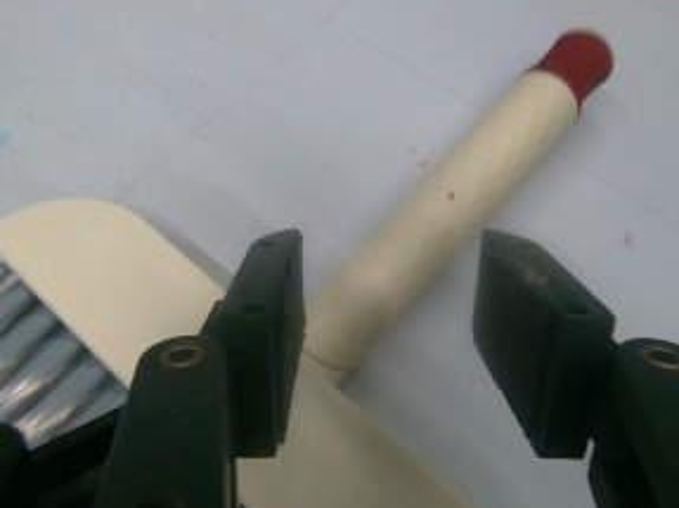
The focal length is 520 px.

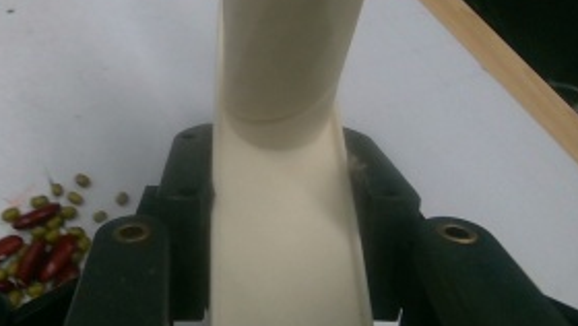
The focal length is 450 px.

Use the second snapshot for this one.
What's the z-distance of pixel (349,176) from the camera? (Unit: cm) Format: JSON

{"value_cm": 9.4}

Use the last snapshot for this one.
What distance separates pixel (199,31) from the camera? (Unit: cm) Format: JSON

{"value_cm": 22.7}

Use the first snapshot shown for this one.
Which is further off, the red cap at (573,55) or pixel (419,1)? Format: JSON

{"value": "pixel (419,1)"}

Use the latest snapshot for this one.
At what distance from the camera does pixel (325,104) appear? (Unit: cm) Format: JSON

{"value_cm": 9.7}

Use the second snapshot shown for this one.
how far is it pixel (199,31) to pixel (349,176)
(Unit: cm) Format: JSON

{"value_cm": 16.2}

